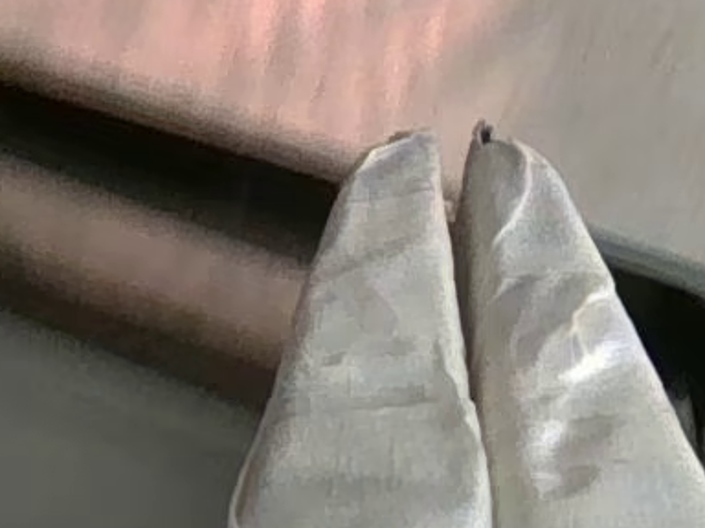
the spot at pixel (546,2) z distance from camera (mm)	376
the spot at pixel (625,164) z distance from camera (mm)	376
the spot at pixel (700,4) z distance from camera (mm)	368
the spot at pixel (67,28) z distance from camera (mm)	411
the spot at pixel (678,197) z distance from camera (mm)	373
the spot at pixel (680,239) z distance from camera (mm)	373
